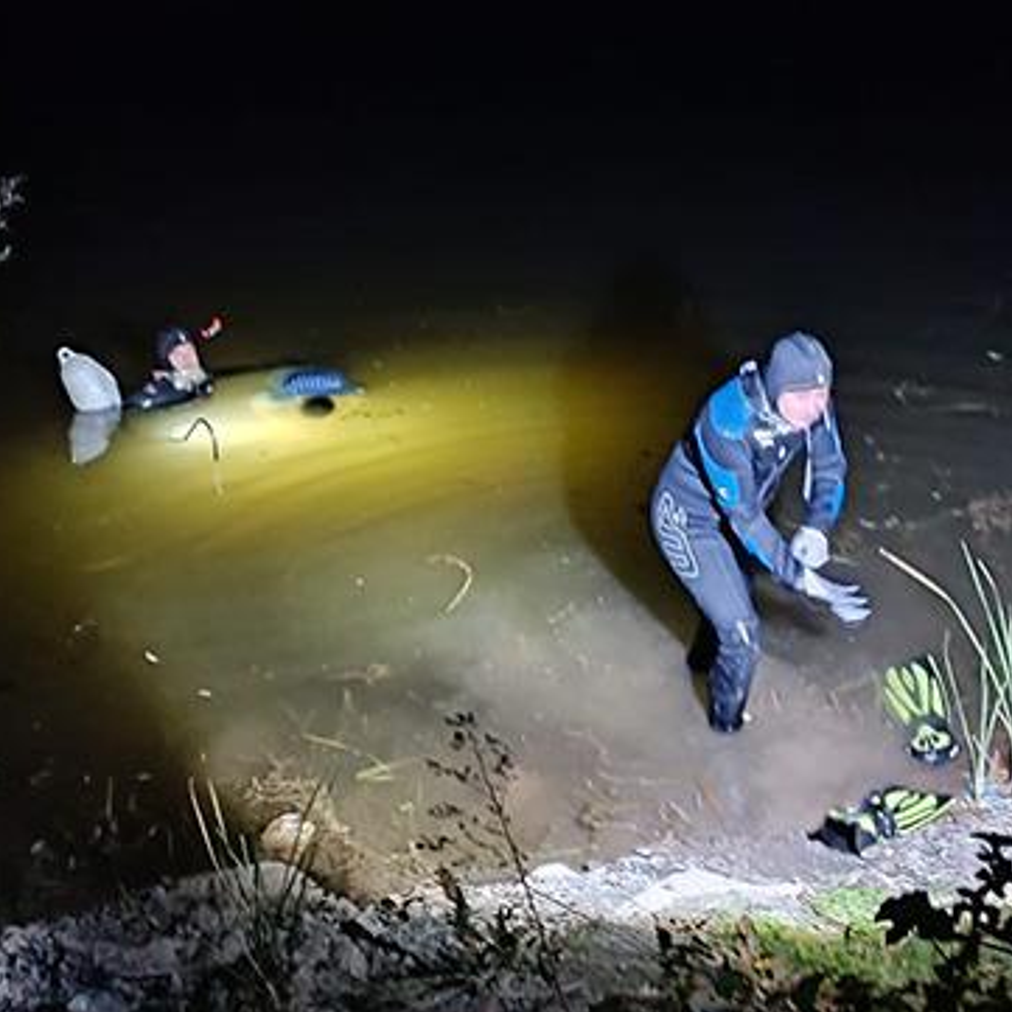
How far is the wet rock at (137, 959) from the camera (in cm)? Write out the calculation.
Edges: (103, 963), (179, 952)
Physical size: about 20.9 cm
Size in the image = sqrt((179 - 103)^2 + (963 - 952)^2) = 77 px
Focal length: about 1430 px
Depth = focal length * physical size / size in the image = 1430 * 20.9 / 77 = 388.1 cm
